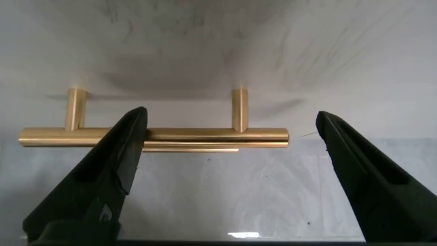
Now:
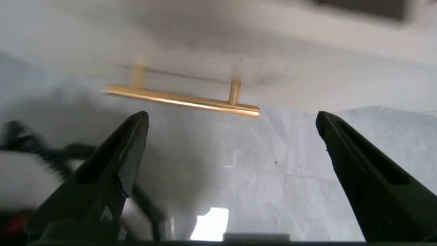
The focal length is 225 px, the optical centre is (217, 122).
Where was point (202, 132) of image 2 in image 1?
[213, 198]
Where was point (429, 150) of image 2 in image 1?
out of view
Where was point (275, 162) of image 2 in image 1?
[308, 223]
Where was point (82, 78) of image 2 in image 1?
[68, 156]
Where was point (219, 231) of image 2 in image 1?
out of view
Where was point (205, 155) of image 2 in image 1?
[220, 227]
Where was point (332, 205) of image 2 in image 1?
out of view
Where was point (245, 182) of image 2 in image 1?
out of view
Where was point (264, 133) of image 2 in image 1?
[288, 188]
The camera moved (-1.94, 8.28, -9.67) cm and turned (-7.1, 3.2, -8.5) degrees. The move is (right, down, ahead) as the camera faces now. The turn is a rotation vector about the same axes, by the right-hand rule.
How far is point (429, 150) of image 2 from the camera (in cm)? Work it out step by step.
In image 1: out of view, so can't triangulate
Depth ≈ 71.7 cm
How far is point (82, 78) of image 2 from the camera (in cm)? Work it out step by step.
In image 1: (68, 156)
Lens distortion: small
With the camera's turn undone = (68, 156) rotated by (7.1, -3.2, 8.5) degrees = (49, 105)
Parallax in x = 49 − 82 = -33 px
Pixels from centre = 49 − 217 = -168 px
Depth = (focal length × move right − pixels from centre × move ahead) ÷ parallax = (225 × (-1.94) − (-168) × (-9.67)) ÷ (-33) = (-436.5 − 1624.56) ÷ (-33) = -2061.06 ÷ (-33) = 62.5 cm
